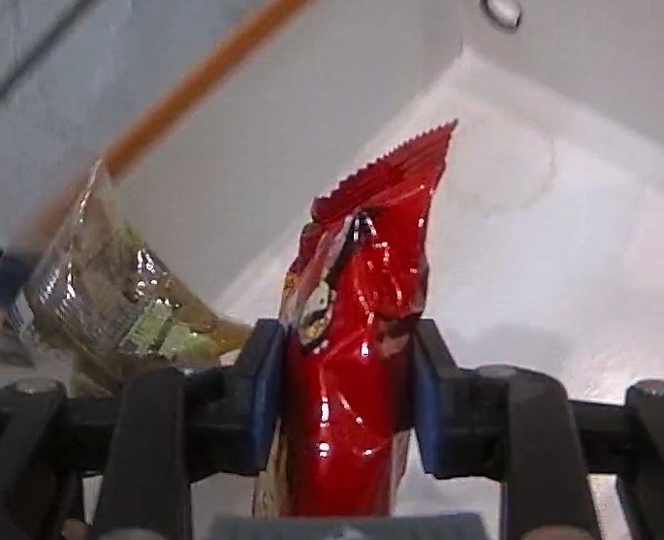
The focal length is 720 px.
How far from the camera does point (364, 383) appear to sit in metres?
0.128

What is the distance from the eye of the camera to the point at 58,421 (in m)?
0.087

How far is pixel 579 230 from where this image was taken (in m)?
0.318

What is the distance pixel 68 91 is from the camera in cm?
111.7

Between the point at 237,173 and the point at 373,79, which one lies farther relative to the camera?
the point at 373,79

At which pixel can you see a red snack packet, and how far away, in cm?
(359, 317), 13.3 cm

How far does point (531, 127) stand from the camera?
13.75 inches

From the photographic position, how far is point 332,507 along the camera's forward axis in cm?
12.3

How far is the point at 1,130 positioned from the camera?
1125mm

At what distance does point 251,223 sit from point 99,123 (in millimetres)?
813

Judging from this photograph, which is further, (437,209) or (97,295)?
(437,209)

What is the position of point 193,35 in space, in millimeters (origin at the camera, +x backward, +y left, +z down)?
(-1089, 220, -364)

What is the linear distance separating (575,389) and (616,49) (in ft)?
0.478

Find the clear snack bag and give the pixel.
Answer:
(116,277)

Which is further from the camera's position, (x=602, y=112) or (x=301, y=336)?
(x=602, y=112)

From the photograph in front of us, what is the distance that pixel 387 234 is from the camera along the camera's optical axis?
13.8 cm

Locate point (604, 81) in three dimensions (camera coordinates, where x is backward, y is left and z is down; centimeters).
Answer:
(-31.2, -12.6, -8.4)

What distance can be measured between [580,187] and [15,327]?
0.253 metres
